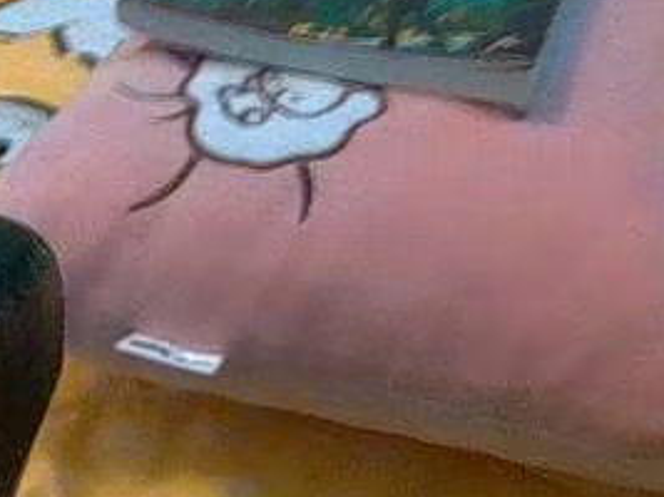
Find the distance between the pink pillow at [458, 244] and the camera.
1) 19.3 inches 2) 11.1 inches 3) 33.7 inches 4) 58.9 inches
2
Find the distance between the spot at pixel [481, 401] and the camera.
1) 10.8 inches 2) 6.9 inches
1
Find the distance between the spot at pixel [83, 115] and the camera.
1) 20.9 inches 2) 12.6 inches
2
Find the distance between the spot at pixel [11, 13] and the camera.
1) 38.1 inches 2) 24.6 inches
2
